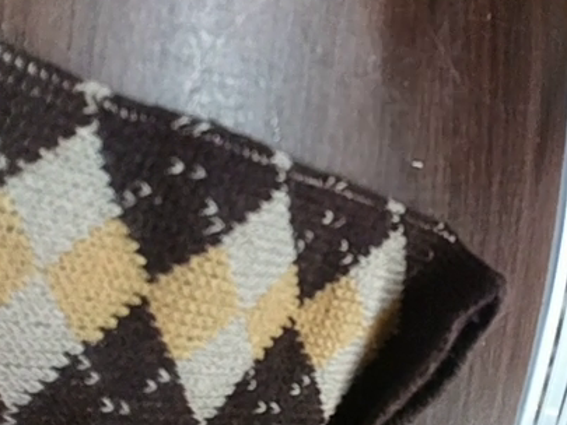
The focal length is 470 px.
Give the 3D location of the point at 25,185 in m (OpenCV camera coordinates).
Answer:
(-0.029, -0.003, 0.048)

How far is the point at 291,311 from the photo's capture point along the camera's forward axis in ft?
0.239

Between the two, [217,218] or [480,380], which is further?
[480,380]

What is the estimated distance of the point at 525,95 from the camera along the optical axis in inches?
4.37

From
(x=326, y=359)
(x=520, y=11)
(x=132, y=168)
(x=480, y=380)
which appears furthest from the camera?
(x=480, y=380)

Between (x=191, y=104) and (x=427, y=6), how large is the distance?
0.174 ft

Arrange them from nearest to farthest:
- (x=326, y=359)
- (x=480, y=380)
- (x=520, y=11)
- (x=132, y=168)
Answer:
(x=132, y=168)
(x=326, y=359)
(x=520, y=11)
(x=480, y=380)

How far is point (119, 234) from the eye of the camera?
0.055 meters

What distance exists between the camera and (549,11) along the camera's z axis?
11.2 centimetres

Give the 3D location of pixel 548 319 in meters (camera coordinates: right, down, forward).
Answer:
(0.094, 0.039, 0.147)

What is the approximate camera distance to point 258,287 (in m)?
0.068

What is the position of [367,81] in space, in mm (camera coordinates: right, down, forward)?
(15, -23, 80)

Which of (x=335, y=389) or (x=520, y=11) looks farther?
(x=520, y=11)

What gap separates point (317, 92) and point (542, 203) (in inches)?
3.55

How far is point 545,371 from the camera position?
15.7 centimetres

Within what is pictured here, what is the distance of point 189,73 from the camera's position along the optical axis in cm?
6.3

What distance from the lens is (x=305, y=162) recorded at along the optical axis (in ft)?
0.251

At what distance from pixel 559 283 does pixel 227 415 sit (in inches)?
5.21

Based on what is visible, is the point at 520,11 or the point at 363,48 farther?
the point at 520,11

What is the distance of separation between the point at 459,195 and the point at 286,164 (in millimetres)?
50

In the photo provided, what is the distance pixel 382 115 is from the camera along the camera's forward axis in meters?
0.084

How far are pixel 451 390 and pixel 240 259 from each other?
85mm
